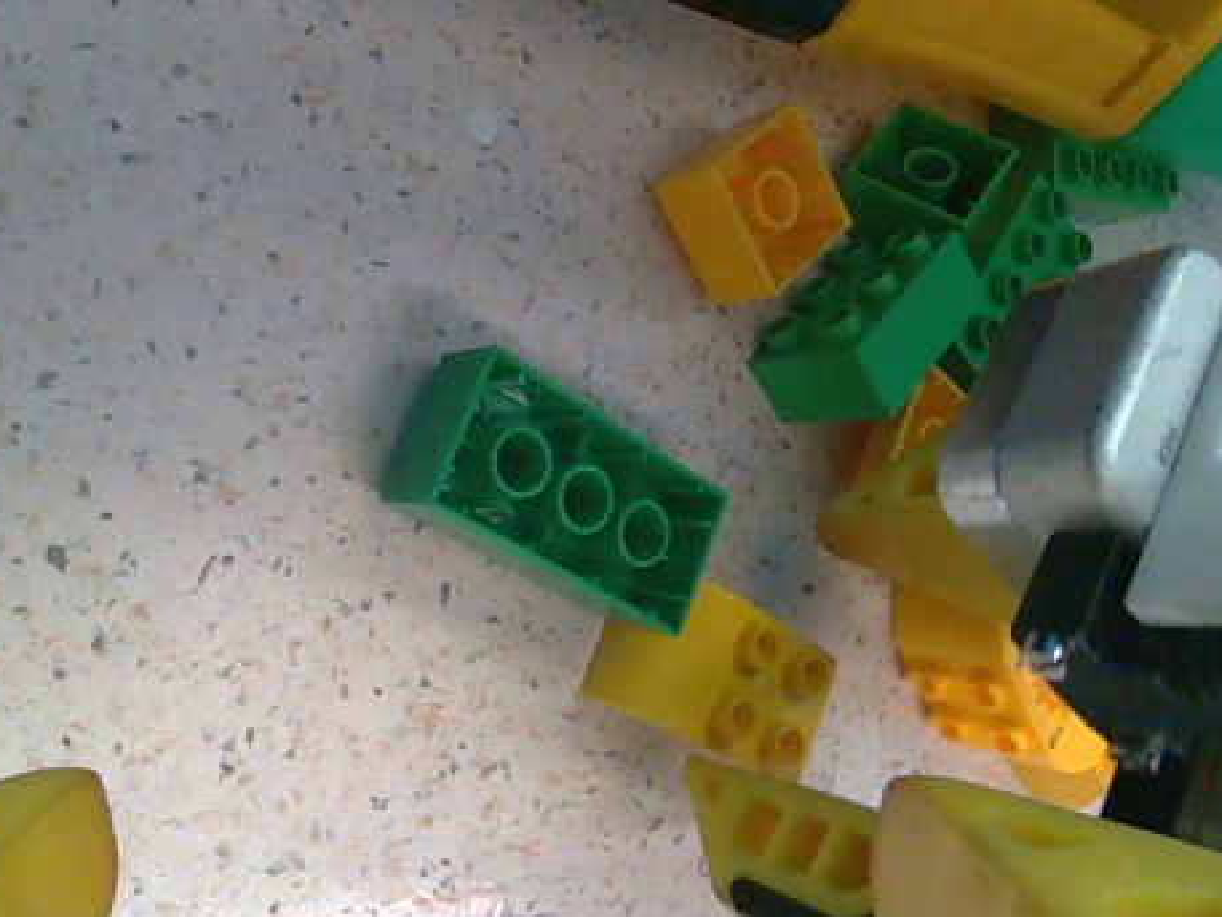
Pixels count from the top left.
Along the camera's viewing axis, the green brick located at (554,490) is 0.193 meters out.
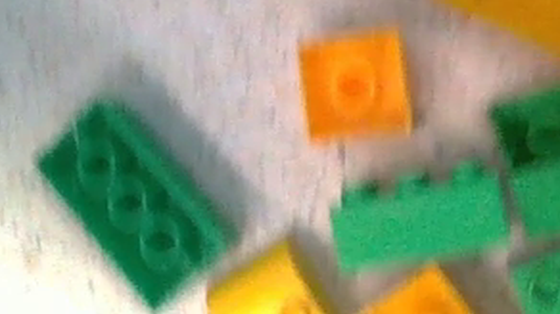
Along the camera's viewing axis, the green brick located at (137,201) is 0.238 meters out.
